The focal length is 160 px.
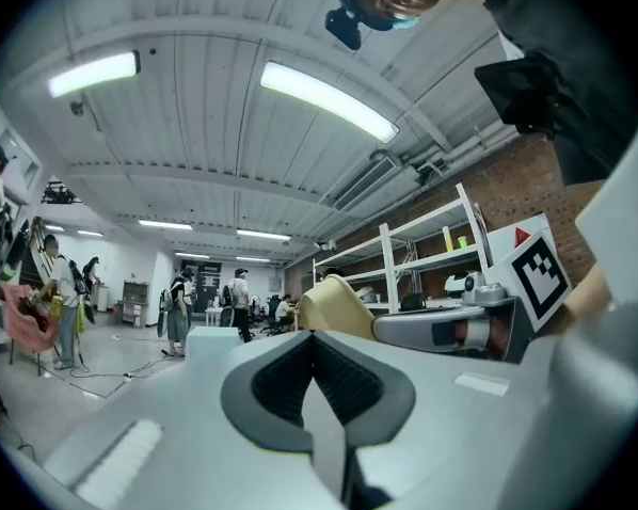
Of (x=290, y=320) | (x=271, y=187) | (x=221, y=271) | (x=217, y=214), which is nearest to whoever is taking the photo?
(x=271, y=187)

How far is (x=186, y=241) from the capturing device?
4621 mm

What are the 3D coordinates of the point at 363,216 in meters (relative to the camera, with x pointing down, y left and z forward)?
(-0.747, -0.855, 3.011)

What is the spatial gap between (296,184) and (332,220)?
154.0 cm

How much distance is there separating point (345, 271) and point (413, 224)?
7.008ft

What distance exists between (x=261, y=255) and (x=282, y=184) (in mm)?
3679

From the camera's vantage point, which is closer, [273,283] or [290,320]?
[290,320]

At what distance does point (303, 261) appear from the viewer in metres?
5.83

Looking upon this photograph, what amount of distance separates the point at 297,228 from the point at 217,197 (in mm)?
2129

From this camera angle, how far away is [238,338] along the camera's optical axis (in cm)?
177.6

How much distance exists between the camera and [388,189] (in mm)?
2190

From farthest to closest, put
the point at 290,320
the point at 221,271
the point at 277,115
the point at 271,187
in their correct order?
the point at 221,271
the point at 290,320
the point at 271,187
the point at 277,115

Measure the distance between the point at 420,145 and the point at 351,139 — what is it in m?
0.94

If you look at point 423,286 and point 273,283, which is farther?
point 273,283

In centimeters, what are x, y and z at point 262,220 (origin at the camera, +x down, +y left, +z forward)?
(-83.9, 134.8, 370.6)

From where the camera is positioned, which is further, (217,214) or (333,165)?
(217,214)

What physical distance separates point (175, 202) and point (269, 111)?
111.10 inches

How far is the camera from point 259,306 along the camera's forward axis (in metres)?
5.55

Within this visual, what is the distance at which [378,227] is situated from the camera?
117.03 inches

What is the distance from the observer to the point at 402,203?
244.5cm

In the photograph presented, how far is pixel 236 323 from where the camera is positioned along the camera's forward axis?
2.66 metres

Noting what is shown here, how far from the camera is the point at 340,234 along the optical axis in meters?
4.01

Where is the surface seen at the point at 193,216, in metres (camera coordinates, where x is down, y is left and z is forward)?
(-0.939, 3.018, 3.217)
